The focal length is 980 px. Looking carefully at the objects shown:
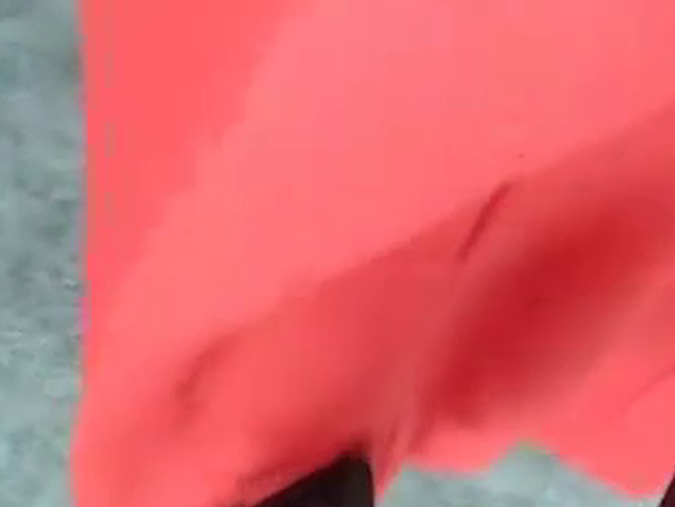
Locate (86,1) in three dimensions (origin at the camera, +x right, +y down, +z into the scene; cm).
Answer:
(-2.7, -2.8, 11.5)

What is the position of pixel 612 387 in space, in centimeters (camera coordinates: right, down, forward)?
(4.1, 2.0, 14.4)

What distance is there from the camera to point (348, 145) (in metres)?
0.118

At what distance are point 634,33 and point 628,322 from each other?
0.140ft

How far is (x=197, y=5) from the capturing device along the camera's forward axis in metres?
0.112

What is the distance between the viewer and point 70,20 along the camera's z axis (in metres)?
0.119

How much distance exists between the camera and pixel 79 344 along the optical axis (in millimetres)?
154

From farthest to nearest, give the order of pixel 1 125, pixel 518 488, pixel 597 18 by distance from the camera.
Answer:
pixel 518 488 → pixel 1 125 → pixel 597 18

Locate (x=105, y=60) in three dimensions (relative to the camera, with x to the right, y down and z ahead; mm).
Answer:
(-26, -22, 119)

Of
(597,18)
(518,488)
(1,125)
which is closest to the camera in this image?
(597,18)

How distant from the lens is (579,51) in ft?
0.363

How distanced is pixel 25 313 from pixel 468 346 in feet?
0.216

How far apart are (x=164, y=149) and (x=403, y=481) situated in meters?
0.076

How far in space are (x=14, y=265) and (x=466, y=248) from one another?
64mm

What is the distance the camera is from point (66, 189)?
0.135m

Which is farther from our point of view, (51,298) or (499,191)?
(51,298)

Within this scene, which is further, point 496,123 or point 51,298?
point 51,298

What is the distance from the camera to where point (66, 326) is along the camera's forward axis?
15.2 centimetres

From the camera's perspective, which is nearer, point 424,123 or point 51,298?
point 424,123

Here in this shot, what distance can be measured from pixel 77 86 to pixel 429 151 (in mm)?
43

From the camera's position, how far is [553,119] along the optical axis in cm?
11.6

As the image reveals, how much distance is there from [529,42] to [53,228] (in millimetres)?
69

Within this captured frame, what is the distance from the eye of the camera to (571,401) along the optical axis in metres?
0.144
